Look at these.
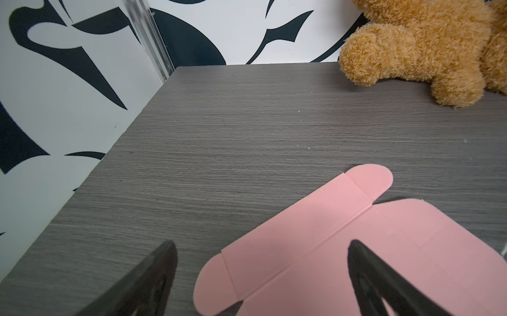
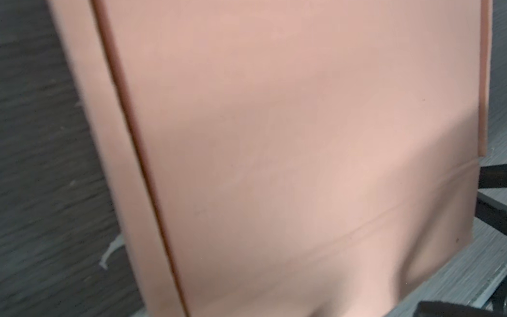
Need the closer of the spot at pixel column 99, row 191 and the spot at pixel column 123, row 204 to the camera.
The spot at pixel column 123, row 204

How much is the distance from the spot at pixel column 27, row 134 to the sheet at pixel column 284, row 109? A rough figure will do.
7 cm

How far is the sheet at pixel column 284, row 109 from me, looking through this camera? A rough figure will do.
9 cm

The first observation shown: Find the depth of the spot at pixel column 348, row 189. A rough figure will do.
19 cm

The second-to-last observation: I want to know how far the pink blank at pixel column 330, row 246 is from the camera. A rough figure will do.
16 cm

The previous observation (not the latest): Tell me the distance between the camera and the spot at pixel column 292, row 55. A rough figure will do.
41 cm

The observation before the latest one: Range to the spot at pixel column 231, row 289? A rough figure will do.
14 cm

